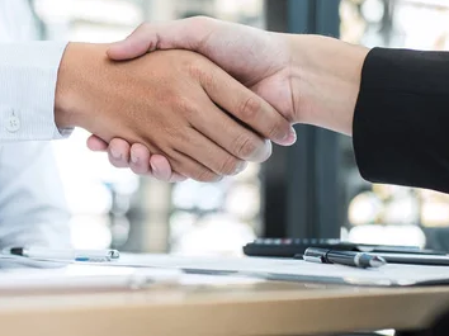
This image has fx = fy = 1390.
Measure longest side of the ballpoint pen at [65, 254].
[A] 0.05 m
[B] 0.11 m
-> [B]
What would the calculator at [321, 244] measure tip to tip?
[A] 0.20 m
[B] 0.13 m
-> [A]
